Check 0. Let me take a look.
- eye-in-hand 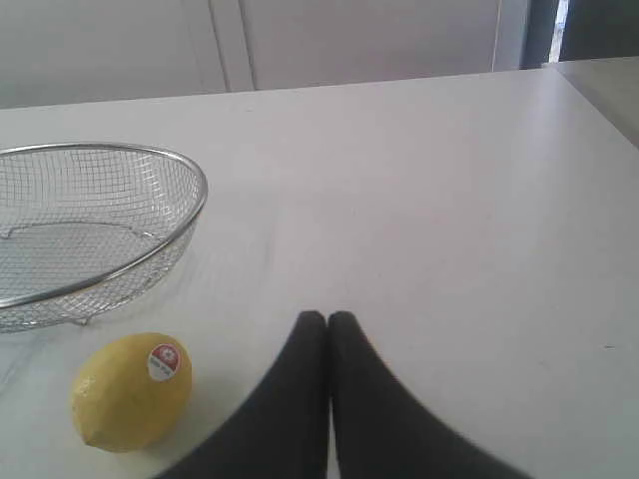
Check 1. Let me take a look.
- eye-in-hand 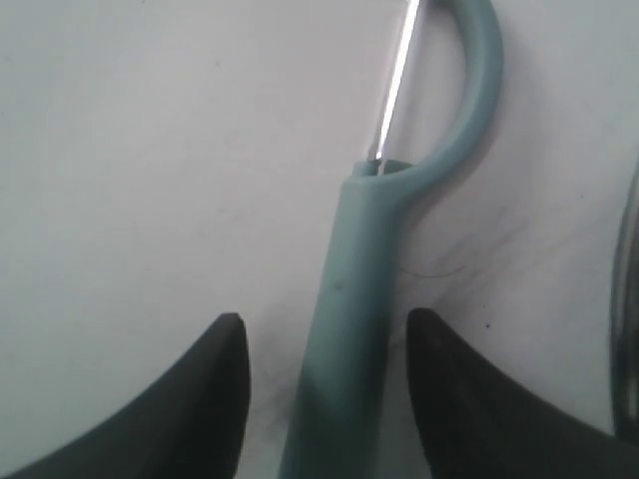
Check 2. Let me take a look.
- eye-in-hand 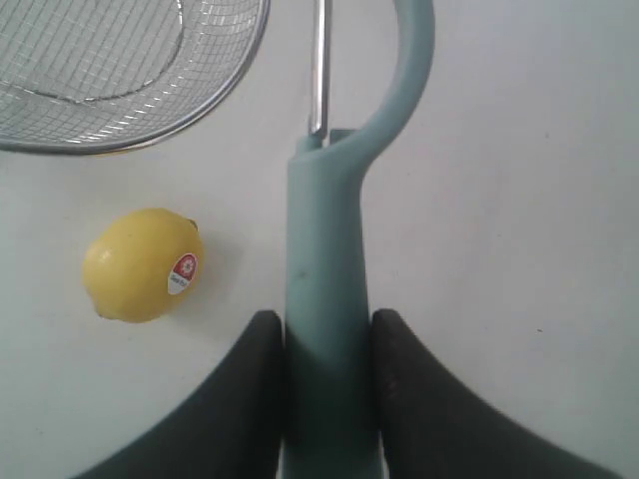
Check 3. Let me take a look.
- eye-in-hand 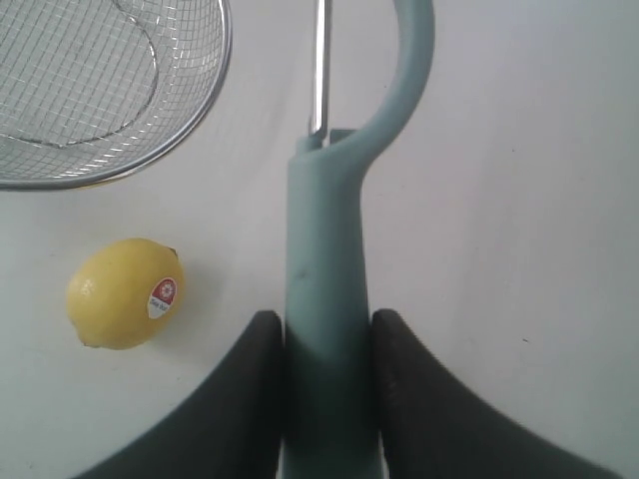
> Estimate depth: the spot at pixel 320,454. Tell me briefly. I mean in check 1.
About 114 mm.
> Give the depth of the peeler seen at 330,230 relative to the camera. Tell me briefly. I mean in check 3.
118 mm, roughly.
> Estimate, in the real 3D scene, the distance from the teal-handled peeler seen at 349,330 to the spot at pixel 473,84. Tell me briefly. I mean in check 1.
Approximately 71 mm.
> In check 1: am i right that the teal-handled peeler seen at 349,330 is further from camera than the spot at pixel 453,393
Yes
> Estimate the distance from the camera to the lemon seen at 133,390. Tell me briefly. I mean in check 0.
Maybe 247 mm.
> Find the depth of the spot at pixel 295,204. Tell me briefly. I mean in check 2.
Roughly 124 mm.
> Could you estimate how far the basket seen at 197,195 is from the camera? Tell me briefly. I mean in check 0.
Approximately 370 mm.
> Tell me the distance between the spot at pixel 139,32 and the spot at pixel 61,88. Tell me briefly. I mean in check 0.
Around 230 mm, point to point.
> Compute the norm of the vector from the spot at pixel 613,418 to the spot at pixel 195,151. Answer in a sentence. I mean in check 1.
They're about 134 mm apart.
